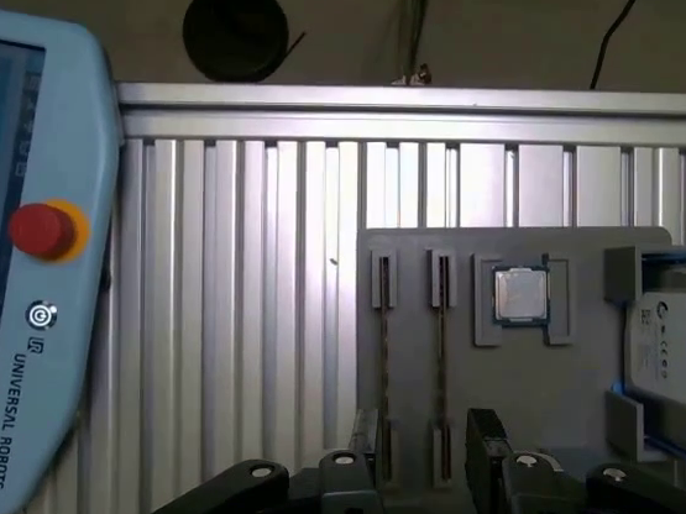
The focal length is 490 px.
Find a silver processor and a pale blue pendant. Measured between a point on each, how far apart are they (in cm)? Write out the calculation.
Silver processor: at (519, 293), depth ≈ 30.4 cm
Pale blue pendant: at (74, 160), depth ≈ 28.1 cm
Offset in the image plane ≈ 27.5 cm
Depth offset = 30.4 - 28.1 = 2.3 cm
Distance = √(offset in the image plane² + depth offset²) = √(27.5² + 2.3²) = 27.6 cm
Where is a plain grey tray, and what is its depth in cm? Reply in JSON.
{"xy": [569, 396], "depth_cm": 31.6}
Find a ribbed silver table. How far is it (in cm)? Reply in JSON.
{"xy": [236, 284], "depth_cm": 31.7}
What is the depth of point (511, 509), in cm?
9.2
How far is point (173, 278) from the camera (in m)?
0.315
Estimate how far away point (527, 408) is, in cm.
31.5
